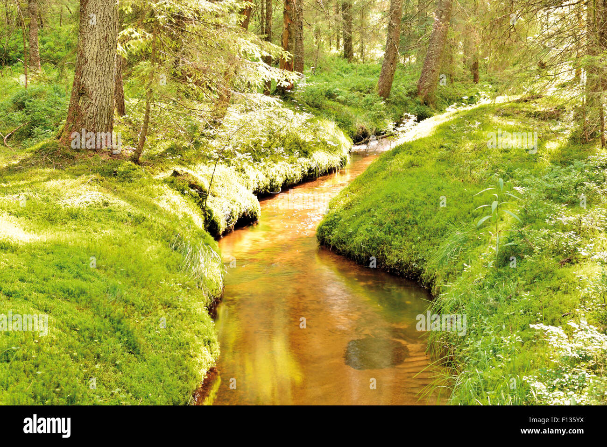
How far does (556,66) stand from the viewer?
30.6 ft

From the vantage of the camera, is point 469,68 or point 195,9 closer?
point 195,9

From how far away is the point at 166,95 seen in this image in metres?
8.64

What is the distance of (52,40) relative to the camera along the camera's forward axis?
91.7ft

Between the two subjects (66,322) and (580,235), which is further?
(580,235)

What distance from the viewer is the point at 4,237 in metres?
5.43

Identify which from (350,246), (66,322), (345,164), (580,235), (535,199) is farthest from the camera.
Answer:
(345,164)

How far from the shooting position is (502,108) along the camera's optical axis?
1400 centimetres

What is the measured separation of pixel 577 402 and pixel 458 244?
429 cm

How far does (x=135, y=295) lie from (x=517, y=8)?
1063 centimetres

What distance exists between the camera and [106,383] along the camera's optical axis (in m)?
4.18

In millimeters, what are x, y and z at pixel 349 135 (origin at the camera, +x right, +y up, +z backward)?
(2061, 3895, -19156)

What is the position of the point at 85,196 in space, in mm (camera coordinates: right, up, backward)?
(-3668, 455, -7254)

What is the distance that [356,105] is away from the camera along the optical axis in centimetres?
2112

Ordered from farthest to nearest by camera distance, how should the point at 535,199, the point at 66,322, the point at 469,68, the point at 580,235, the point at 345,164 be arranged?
the point at 469,68 > the point at 345,164 > the point at 535,199 > the point at 580,235 > the point at 66,322

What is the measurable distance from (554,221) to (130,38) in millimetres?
10068

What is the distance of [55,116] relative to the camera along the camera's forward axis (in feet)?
42.2

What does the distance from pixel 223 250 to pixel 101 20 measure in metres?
5.19

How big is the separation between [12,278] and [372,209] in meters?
6.89

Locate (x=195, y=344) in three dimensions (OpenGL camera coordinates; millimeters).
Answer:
(-1357, -1531, -5445)

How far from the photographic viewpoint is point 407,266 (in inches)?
328

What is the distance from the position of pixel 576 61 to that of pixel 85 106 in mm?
9649

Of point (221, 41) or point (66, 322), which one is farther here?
point (221, 41)
